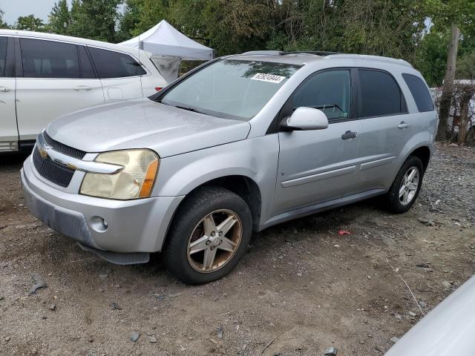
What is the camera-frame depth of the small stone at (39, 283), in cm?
320.1
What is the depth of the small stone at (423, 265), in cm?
406.4
